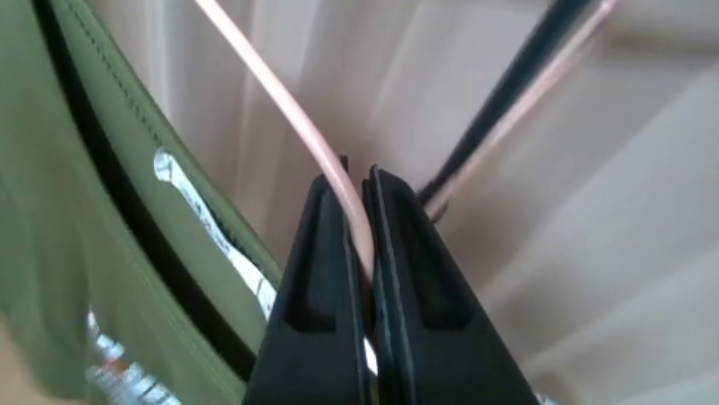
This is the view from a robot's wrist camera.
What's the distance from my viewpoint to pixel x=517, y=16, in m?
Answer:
Its depth is about 0.498 meters.
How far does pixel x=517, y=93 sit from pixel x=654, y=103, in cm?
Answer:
About 27.3 centimeters.
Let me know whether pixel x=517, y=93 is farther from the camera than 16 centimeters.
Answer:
yes
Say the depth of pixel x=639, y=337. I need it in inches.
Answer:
Somewhere near 31.7 inches.
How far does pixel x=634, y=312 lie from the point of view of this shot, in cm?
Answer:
Close to 76.9 centimeters.
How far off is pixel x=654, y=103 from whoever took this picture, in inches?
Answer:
Approximately 20.2 inches.
